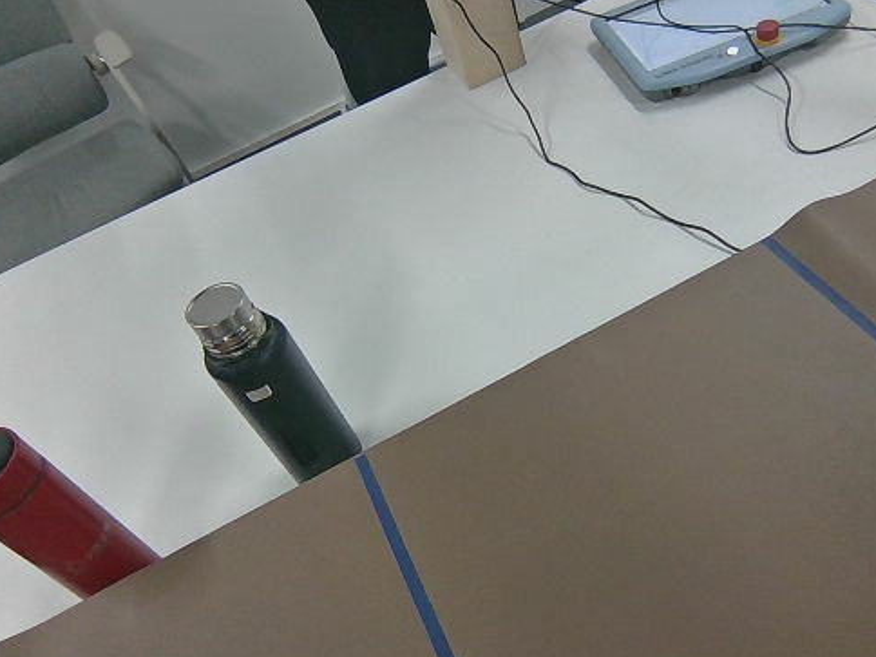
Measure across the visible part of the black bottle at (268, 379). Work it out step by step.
True span ≈ 6.5 cm
Opposite edges: (233, 403), (302, 357)
Apparent span = sqrt((302 - 233)^2 + (403 - 357)^2) = 83 px
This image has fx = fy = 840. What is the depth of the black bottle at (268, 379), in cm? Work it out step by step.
Depth = focal length * true span / apparent span = 840 * 6.5 / 83 = 65.8 cm
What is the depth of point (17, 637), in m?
0.641
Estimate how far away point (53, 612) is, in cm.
76.0
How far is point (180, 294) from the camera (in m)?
1.044
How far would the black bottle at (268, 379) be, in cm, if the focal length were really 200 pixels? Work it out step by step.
Depth = focal length * true span / apparent span = 200 * 6.5 / 83 = 15.7 cm
